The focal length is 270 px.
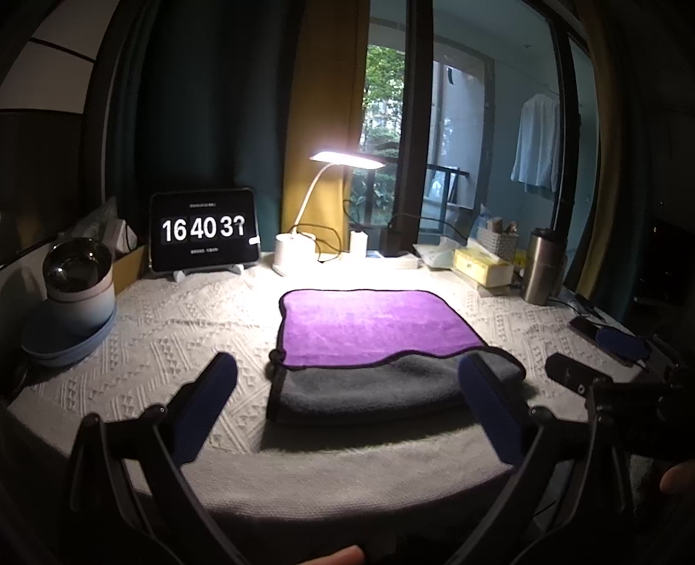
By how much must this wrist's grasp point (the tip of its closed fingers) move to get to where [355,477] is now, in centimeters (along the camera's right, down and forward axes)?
(0.7, 12.3, 4.0)

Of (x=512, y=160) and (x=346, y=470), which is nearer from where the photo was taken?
(x=346, y=470)

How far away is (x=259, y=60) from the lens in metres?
0.415

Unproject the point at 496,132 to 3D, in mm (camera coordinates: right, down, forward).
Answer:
(1415, -1393, 1937)

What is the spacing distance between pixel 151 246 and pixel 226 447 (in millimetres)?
450

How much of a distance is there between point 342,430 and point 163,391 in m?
0.191

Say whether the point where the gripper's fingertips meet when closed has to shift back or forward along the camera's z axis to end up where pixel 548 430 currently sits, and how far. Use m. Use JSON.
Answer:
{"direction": "back", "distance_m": 0.077}

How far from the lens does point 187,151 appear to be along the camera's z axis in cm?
48.3

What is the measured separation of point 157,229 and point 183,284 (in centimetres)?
13.9

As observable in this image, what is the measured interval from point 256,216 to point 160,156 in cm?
29.6

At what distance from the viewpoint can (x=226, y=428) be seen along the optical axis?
19.9 centimetres

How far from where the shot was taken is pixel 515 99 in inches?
62.84

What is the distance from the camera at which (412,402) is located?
230 millimetres

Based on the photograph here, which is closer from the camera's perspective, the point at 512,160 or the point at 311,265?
the point at 311,265

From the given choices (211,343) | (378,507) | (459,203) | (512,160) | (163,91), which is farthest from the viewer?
(459,203)

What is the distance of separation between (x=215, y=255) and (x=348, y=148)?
0.378 metres

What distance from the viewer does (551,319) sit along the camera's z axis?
42.8cm

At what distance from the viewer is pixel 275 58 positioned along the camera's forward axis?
0.422m

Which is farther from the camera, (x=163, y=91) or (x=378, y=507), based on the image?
(x=163, y=91)

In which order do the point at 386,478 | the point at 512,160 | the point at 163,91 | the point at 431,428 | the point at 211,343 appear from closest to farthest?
the point at 386,478 < the point at 431,428 < the point at 211,343 < the point at 163,91 < the point at 512,160

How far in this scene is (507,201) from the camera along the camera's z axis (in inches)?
80.01

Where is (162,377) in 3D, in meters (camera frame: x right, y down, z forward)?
(-0.208, 0.109, 0.234)

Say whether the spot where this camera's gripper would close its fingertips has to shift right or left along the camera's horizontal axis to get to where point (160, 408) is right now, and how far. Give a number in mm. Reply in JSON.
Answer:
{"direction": "left", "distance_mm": 63}

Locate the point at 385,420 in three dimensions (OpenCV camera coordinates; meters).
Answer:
(0.037, 0.132, 0.225)

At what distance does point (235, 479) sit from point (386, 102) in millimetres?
1071

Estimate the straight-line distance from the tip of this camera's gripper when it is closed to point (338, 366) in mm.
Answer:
174

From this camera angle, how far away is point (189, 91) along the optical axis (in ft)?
1.347
